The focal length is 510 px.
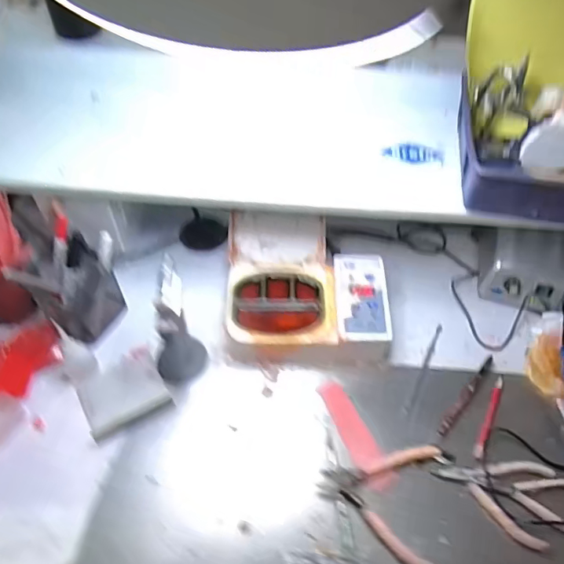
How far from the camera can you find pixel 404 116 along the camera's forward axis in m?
0.682

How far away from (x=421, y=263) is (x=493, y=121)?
0.206 metres

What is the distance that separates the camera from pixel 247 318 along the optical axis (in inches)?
23.90

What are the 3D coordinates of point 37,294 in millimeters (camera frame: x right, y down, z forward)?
(-274, 14, 572)

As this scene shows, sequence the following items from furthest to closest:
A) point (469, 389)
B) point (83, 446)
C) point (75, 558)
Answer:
1. point (469, 389)
2. point (83, 446)
3. point (75, 558)

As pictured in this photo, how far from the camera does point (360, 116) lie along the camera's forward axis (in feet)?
2.277

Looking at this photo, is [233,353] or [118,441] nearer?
[118,441]

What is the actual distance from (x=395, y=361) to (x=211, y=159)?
0.354m

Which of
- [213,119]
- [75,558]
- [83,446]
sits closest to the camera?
[75,558]

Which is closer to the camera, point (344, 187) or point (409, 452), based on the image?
point (409, 452)

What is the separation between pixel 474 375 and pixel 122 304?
17.58 inches

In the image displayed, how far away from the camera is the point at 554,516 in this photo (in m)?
0.522

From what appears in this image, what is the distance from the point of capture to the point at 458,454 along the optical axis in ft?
1.832

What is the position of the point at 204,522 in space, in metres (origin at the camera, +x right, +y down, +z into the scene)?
(-0.079, 0.245, 0.518)

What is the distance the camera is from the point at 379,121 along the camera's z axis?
0.691 meters

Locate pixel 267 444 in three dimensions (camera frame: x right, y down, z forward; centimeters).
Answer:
(-1.6, 18.2, 56.9)

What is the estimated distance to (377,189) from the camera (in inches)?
28.48

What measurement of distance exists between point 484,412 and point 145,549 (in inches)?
15.52

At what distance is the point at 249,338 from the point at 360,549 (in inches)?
9.58

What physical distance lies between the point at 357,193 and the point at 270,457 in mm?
378

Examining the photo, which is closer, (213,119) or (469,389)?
(469,389)

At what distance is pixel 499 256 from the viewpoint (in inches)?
26.19

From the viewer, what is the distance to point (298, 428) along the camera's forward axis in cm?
58.4
